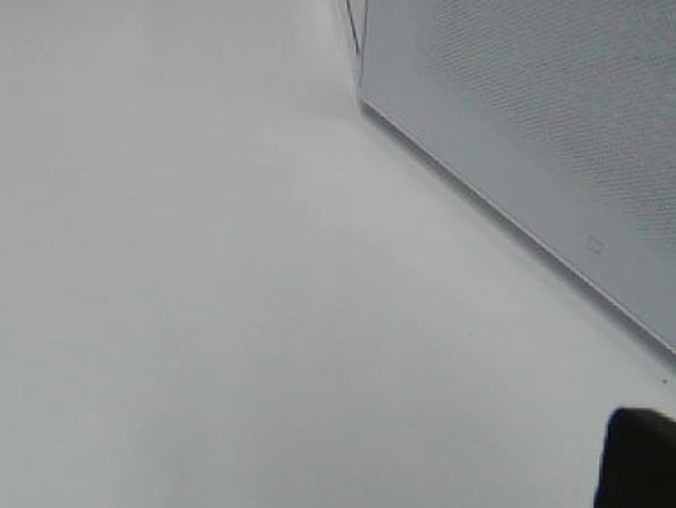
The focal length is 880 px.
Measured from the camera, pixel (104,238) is 46.9 cm away.
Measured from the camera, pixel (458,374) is 42.4 cm away.
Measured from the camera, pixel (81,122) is 52.7 cm away.
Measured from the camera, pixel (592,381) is 42.5 cm away.
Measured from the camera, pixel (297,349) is 42.8 cm away.
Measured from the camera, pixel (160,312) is 43.9 cm away.
